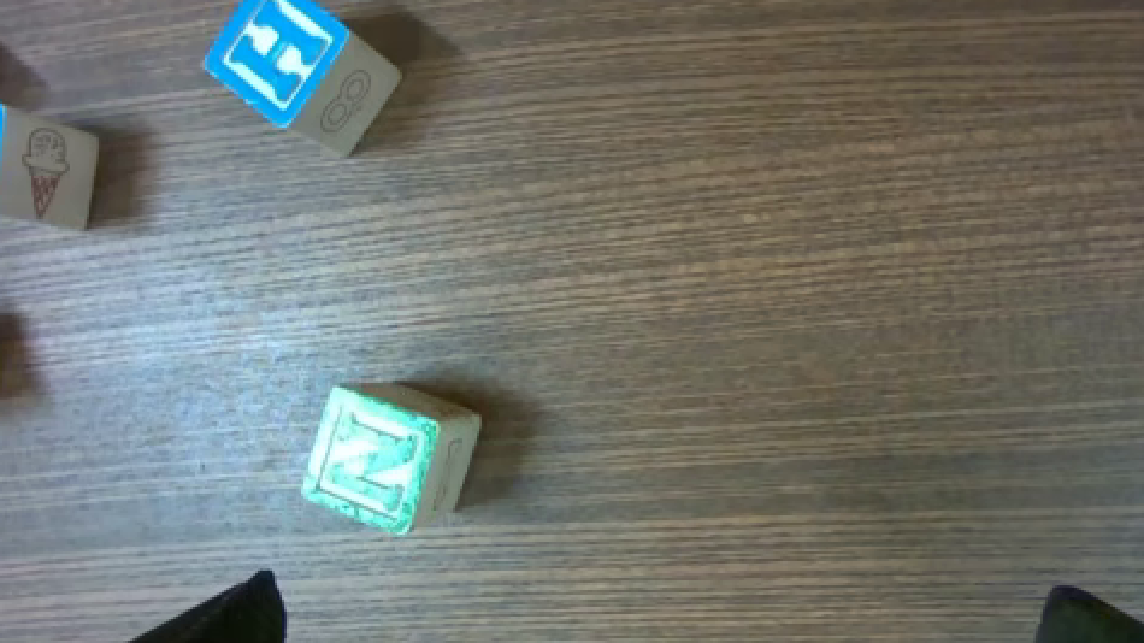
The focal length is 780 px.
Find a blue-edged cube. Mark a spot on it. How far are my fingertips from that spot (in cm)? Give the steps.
Where the fingertips would meet: at (658, 623), depth ≈ 9.5 cm
Blue-edged cube: at (316, 83), depth ≈ 19.1 cm
Forward = object depth − fingertip depth = 19.1 − 9.5 = 9.6 cm
Right of the fingertips ≈ -8.4 cm
Down from the fingertips ≈ -9.7 cm
Distance = √(forward² + right² + down²) = √(9.6² + (-8.4)² + (-9.7)²) = 16.0 cm
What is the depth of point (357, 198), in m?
0.222
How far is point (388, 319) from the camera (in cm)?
22.0
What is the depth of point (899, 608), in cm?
20.1
